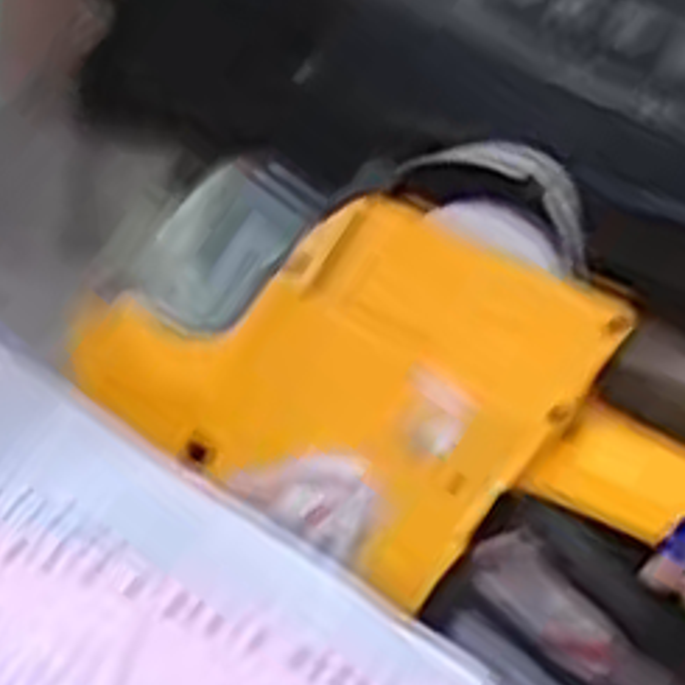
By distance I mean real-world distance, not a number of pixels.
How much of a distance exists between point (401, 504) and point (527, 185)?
109 millimetres

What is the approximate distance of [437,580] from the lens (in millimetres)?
521

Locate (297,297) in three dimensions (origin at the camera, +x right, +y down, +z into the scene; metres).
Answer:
(-0.014, -0.014, 0.507)

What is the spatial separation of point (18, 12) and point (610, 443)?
0.741 feet

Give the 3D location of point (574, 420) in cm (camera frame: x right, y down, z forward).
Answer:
(7.2, 2.4, 50.9)

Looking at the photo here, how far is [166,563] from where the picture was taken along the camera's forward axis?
462 millimetres

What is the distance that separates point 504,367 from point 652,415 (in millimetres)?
65

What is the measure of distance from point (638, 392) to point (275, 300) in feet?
0.413

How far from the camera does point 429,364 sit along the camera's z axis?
20.03 inches

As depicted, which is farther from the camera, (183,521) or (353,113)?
(353,113)

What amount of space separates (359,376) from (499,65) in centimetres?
10.7

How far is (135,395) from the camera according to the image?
53.4cm

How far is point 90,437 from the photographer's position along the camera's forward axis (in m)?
0.487

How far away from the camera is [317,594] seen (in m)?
0.480

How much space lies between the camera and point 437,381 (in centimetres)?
50.9

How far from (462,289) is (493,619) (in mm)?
115

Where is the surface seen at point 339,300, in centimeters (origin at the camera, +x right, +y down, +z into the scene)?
(-0.1, -1.3, 50.7)

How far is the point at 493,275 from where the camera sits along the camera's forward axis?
0.501m

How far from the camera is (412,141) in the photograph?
0.531m
